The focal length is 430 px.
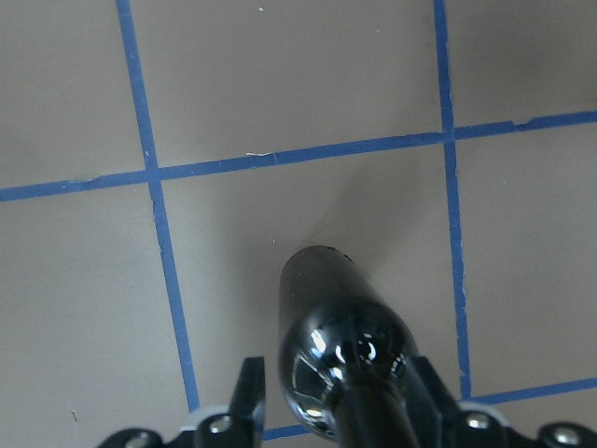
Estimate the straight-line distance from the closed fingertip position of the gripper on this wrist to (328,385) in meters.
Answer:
0.024

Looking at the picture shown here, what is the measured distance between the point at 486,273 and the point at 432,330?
0.069 metres

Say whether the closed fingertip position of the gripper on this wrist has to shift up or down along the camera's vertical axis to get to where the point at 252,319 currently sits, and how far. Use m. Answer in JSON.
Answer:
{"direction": "down", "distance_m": 0.024}

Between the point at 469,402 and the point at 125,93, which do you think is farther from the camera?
the point at 469,402

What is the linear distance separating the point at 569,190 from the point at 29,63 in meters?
0.448

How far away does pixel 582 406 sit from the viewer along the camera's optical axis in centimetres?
39.8

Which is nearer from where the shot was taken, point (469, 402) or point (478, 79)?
point (478, 79)

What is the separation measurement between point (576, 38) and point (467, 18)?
92mm

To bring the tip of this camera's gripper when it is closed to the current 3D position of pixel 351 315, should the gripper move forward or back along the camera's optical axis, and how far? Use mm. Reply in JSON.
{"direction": "forward", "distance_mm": 39}

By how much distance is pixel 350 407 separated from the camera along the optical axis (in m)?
0.161

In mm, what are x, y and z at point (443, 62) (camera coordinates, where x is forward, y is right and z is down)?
(345, 113, -129)

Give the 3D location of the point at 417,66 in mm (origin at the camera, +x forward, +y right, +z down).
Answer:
(344, 92, -125)

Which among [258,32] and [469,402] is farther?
[469,402]

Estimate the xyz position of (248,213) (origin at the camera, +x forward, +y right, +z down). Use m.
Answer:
(0.355, -0.044, -0.008)

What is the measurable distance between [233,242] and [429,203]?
0.167 metres

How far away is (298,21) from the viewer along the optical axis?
33.4cm

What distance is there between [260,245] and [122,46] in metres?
0.188

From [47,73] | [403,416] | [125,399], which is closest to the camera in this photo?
[403,416]

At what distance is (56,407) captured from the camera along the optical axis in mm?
371

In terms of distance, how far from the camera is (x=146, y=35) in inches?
13.00

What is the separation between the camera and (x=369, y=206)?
359 millimetres

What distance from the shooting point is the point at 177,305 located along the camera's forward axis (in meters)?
0.363

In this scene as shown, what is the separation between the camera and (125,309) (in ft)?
1.185

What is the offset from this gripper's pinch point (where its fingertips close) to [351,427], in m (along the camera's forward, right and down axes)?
(-0.009, 0.005, 0.013)

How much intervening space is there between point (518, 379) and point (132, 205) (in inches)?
14.55

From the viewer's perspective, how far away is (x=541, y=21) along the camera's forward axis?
0.344 m

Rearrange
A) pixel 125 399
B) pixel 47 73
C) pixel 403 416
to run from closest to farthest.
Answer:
pixel 403 416 → pixel 47 73 → pixel 125 399
